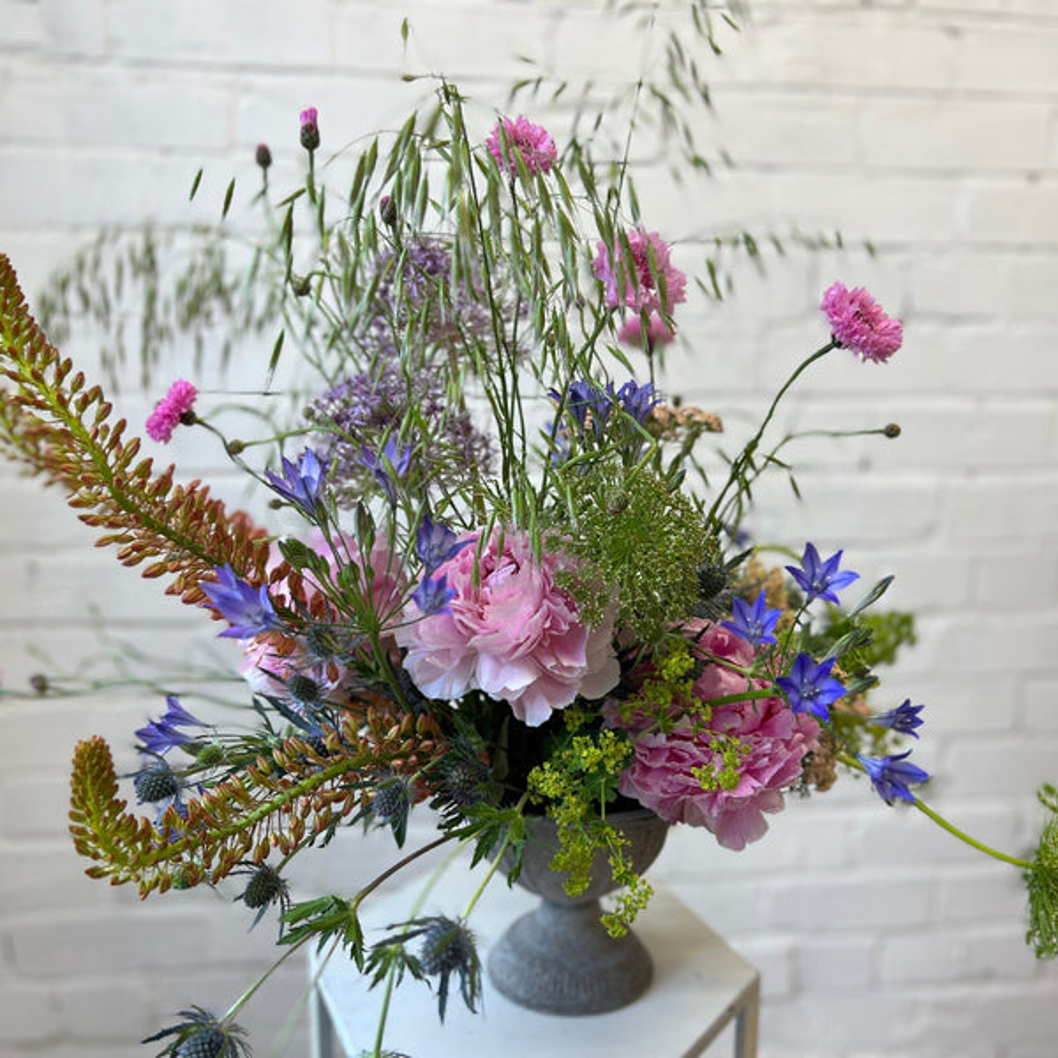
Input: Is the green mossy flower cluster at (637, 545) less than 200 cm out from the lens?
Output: yes
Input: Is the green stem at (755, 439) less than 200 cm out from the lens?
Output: yes
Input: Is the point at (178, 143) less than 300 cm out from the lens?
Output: yes
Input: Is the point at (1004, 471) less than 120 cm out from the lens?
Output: no
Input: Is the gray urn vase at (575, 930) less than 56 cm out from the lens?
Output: no
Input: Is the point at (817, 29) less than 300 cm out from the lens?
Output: yes
